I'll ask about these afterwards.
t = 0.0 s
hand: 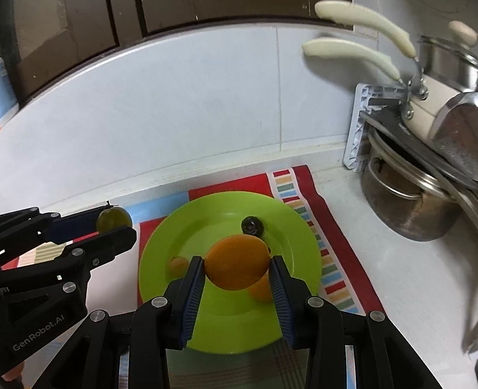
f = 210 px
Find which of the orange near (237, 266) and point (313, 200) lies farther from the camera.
point (313, 200)

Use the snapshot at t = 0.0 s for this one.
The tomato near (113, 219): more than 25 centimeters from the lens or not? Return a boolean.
false

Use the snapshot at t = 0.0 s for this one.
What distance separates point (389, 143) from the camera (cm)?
roughly 22.6 centimeters

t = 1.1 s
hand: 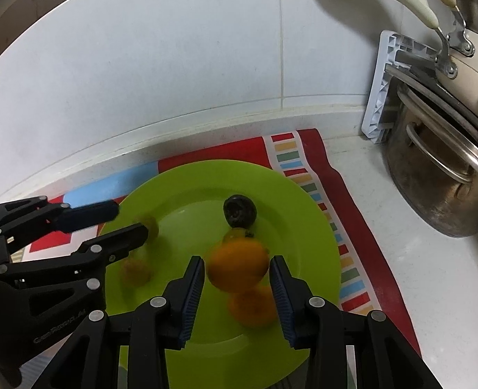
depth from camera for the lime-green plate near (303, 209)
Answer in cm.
roughly 18.4 centimeters

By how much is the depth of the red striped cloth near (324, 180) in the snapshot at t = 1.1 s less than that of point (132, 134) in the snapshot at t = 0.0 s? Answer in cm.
4.8 centimeters

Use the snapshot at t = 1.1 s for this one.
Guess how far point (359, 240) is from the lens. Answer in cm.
roughly 17.7 centimeters

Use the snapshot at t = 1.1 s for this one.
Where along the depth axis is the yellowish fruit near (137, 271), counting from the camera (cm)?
roughly 15.2 centimeters

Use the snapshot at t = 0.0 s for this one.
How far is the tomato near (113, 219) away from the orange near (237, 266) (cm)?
roughly 9.9 centimeters

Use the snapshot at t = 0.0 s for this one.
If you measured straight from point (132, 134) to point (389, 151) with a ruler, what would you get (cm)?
roughly 34.7 centimeters

